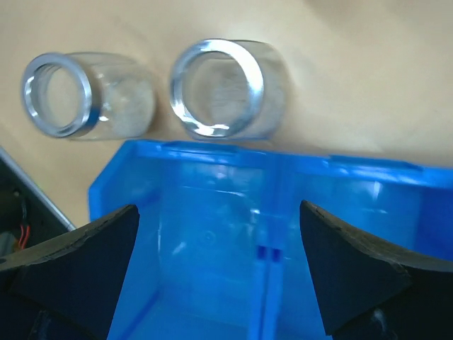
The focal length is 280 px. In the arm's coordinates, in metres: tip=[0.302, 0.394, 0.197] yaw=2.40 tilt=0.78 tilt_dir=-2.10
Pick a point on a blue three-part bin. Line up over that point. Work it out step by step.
Blue three-part bin: at (217, 270)
Spot straight below the gripper: (253, 171)
Offset right in the picture ~ -0.044 m
Offset up in the picture ~ -0.122 m
Picture right, in the arm's axes = (cos(yaw), sin(yaw)) = (cos(2.40), sin(2.40)) = (-0.737, 0.675)
Picture up, in the arm's axes = (-sin(yaw), cos(yaw)) = (-0.675, -0.737)
Move = offset right * picture right + offset up * picture up = -0.044 * (-0.737, 0.675) + (-0.122) * (-0.675, -0.737) = (0.115, 0.060) m
Goal = tip + move = (0.302, 0.394) + (0.115, 0.060) = (0.417, 0.454) m
Distance to move = sqrt(0.115**2 + 0.060**2) = 0.130 m
Lined up to begin with (within 0.02 m)? 0.130 >= 0.02, so no
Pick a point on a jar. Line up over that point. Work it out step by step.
Jar: at (87, 95)
Spot straight below the gripper: (253, 171)
Offset right in the picture ~ -0.119 m
Offset up in the picture ~ 0.072 m
Picture right, in the arm's axes = (cos(yaw), sin(yaw)) = (cos(2.40), sin(2.40)) = (-0.737, 0.675)
Picture up, in the arm's axes = (-sin(yaw), cos(yaw)) = (-0.675, -0.737)
Move = offset right * picture right + offset up * picture up = -0.119 * (-0.737, 0.675) + 0.072 * (-0.675, -0.737) = (0.039, -0.133) m
Goal = tip + move = (0.302, 0.394) + (0.039, -0.133) = (0.341, 0.261) m
Distance to move = sqrt(0.039**2 + (-0.133)**2) = 0.139 m
Lined up to begin with (within 0.02 m)? 0.139 >= 0.02, so no
